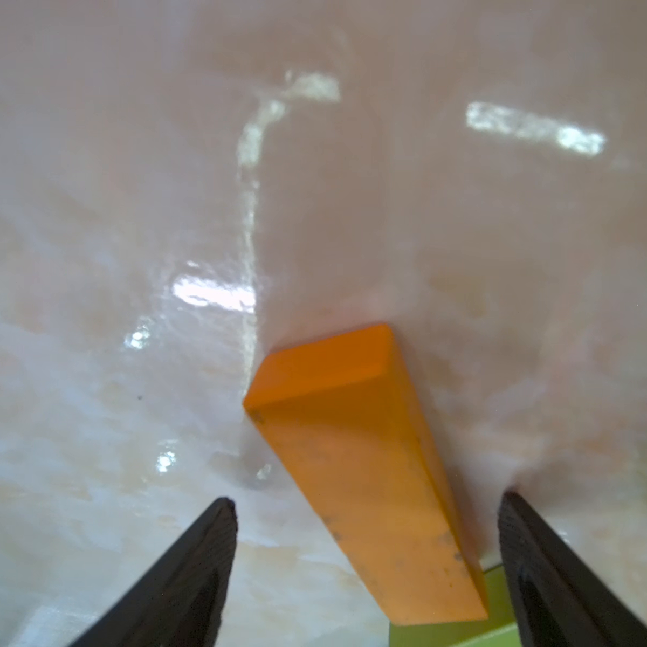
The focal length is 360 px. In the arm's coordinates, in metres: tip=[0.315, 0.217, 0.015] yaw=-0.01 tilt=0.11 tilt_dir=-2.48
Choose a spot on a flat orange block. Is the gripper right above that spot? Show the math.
Flat orange block: pixel (347, 447)
Where the gripper would land: (362, 523)
Error right in the image: about -0.002 m
Error up in the image: about 0.038 m
Image right, in the arm's axes = (cos(yaw), sin(yaw)) = (cos(-0.01), sin(-0.01)) = (1.000, -0.010)
Image up, in the arm's axes = (-sin(yaw), cos(yaw)) = (0.010, 1.000)
Move = error right * image right + error up * image up = -0.002 * (1.000, -0.010) + 0.038 * (0.010, 1.000) = (-0.002, 0.038) m
New position = tip + move = (0.315, 0.217) + (-0.002, 0.038) = (0.313, 0.255) m
Length of the move = sqrt((-0.002)^2 + 0.038^2) = 0.038 m
Lined up (within 0.02 m)? 0.038 >= 0.02, so no
